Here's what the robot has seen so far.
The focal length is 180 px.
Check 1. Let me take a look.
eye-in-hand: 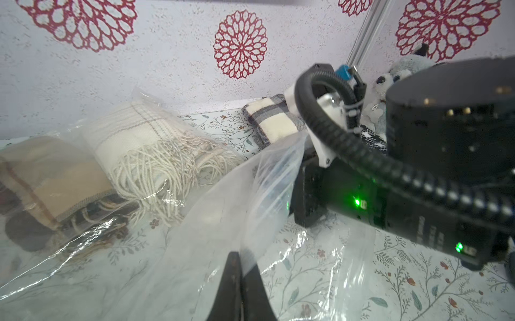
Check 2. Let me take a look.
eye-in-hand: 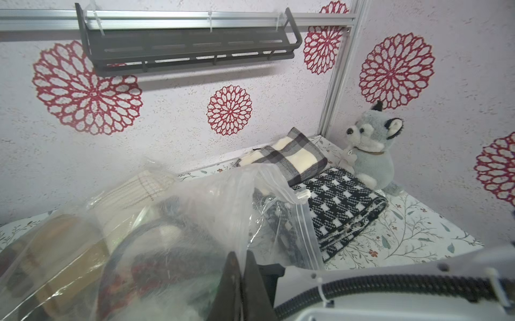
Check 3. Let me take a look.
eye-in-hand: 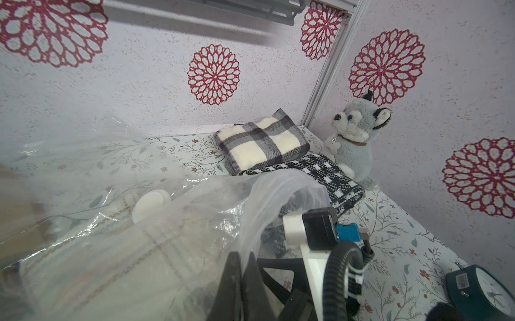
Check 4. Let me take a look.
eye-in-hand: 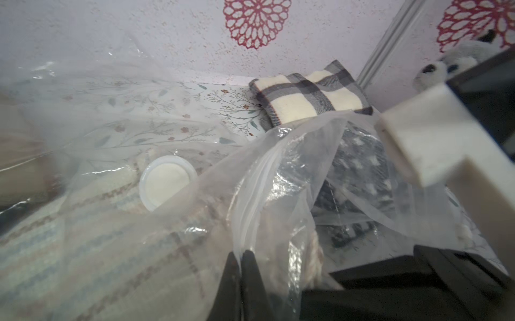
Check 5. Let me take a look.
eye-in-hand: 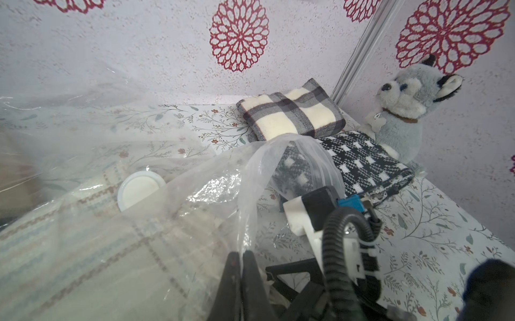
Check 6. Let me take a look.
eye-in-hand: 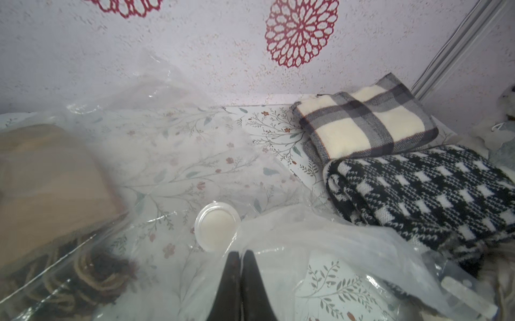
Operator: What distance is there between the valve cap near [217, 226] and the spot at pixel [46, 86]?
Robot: approximately 48 centimeters
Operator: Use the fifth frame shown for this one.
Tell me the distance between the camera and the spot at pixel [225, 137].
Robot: approximately 44 centimeters
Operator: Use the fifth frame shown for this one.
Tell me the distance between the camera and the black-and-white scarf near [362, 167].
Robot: approximately 36 centimeters
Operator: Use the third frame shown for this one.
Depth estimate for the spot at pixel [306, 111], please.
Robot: approximately 81 centimeters
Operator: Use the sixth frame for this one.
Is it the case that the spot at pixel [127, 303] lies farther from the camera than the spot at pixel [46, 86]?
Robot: no
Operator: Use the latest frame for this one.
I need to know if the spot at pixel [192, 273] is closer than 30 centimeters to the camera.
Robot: yes
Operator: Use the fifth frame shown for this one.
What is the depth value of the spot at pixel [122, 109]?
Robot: approximately 43 centimeters
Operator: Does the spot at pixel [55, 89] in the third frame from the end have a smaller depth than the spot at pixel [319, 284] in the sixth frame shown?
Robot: no
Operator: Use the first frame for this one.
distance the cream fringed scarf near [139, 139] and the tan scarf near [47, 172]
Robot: approximately 14 centimeters
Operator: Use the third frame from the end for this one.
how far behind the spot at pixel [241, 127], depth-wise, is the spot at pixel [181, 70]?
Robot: approximately 8 centimeters
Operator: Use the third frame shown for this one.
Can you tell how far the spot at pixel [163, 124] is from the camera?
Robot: approximately 55 centimeters
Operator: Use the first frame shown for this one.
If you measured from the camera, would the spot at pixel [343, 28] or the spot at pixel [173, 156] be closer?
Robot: the spot at pixel [173, 156]
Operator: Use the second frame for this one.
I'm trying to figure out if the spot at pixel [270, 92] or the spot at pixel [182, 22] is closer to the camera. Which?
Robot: the spot at pixel [182, 22]
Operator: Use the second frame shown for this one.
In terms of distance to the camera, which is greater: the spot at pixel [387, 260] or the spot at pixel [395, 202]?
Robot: the spot at pixel [395, 202]
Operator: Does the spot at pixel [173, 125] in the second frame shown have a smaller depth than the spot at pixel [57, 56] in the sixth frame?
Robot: no
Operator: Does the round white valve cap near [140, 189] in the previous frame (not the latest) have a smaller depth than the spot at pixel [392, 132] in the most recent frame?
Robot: yes
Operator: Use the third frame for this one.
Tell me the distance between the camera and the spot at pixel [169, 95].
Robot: approximately 52 centimeters
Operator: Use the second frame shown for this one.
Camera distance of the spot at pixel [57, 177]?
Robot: approximately 48 centimeters
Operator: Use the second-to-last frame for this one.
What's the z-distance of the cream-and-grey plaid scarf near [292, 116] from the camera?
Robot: approximately 44 centimeters
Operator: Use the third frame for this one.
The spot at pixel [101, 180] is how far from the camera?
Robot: approximately 39 centimeters
